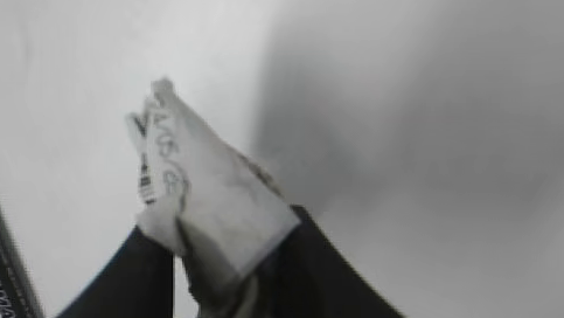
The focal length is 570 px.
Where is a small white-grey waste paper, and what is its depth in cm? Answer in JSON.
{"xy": [213, 211], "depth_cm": 10.2}
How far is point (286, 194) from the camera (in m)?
0.17
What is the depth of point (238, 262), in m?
0.10
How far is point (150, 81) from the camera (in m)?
0.16
